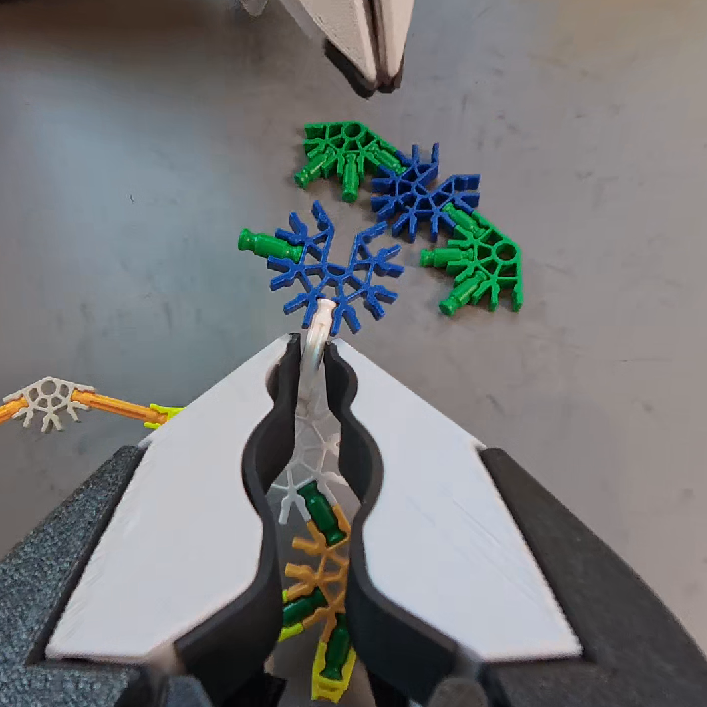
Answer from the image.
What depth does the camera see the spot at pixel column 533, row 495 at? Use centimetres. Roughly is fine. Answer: about 9 cm
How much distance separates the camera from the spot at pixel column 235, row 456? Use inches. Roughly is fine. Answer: about 4 in
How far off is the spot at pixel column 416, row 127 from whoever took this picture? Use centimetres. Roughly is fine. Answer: about 21 cm
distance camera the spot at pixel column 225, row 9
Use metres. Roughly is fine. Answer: about 0.25 m
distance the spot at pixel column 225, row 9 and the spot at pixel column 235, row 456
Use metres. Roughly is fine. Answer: about 0.24 m
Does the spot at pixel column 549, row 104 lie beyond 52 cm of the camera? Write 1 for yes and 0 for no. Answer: 0
